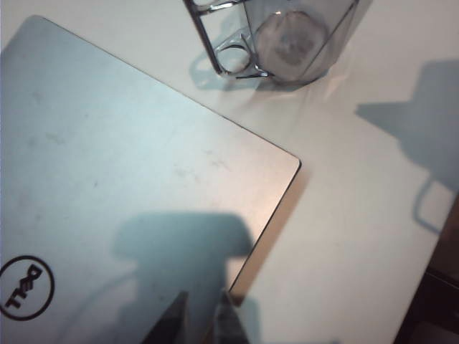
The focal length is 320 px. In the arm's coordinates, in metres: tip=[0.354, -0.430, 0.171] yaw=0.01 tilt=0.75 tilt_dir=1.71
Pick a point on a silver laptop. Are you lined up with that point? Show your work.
Silver laptop: at (140, 198)
Spot straight below the gripper: (239, 275)
Offset right in the image ≈ -0.066 m
Offset up in the image ≈ 0.046 m
Image right, in the arm's axes = (cos(yaw), sin(yaw)) = (cos(0.01), sin(0.01)) = (1.000, 0.010)
Image up, in the arm's axes = (-sin(yaw), cos(yaw)) = (-0.010, 1.000)
Move = offset right · image right + offset up · image up = -0.066 · (1.000, 0.010) + 0.046 · (-0.010, 1.000) = (-0.066, 0.045) m
Target = tip + move = (0.354, -0.430) + (-0.066, 0.045) = (0.288, -0.385) m
Length of the move = √((-0.066)² + 0.045²) = 0.080 m
Lined up (within 0.02 m)? 0.080 ≥ 0.02, so no
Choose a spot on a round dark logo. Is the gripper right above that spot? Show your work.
Round dark logo: at (26, 276)
Spot straight below the gripper: (239, 275)
Offset right in the image ≈ -0.136 m
Offset up in the image ≈ -0.005 m
Image right, in the arm's axes = (cos(yaw), sin(yaw)) = (cos(0.01), sin(0.01)) = (1.000, 0.010)
Image up, in the arm's axes = (-sin(yaw), cos(yaw)) = (-0.010, 1.000)
Move = offset right · image right + offset up · image up = -0.136 · (1.000, 0.010) + (-0.005) · (-0.010, 1.000) = (-0.136, -0.006) m
Target = tip + move = (0.354, -0.430) + (-0.136, -0.006) = (0.218, -0.436) m
Length of the move = √((-0.136)² + (-0.006)²) = 0.136 m
Lined up (within 0.02 m)? 0.136 ≥ 0.02, so no
